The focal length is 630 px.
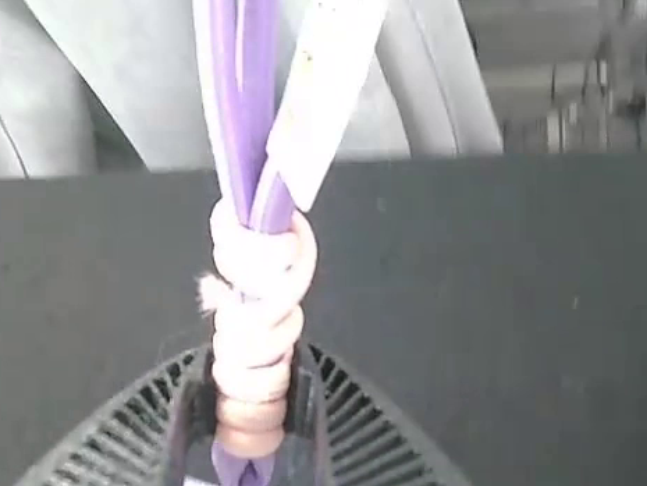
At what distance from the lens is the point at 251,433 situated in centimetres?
12.3

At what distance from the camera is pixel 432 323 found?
14.00 inches

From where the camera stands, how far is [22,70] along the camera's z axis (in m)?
0.506

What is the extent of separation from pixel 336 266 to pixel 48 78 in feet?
1.000

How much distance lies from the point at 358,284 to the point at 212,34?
0.969 ft

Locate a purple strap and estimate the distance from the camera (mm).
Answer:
[237, 70], 93 mm

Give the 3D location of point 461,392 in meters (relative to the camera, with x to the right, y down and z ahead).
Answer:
(0.072, 0.078, 0.334)

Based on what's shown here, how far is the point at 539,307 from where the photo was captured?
34.6 cm

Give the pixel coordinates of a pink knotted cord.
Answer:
(255, 308)

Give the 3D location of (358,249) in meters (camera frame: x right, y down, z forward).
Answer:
(0.021, 0.004, 0.389)

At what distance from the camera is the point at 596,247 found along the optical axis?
353 millimetres

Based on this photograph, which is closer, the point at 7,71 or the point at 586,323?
the point at 586,323

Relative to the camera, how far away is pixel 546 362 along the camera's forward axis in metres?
0.331

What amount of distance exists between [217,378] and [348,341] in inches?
9.76

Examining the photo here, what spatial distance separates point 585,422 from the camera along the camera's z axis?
1.030 feet

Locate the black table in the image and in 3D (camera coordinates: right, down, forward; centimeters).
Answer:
[540, 333], at (11.3, 4.8, 33.9)

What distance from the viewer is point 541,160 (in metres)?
0.387

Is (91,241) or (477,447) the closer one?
(477,447)

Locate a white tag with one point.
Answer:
(330, 56)

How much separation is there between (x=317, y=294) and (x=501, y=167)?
13.5 cm
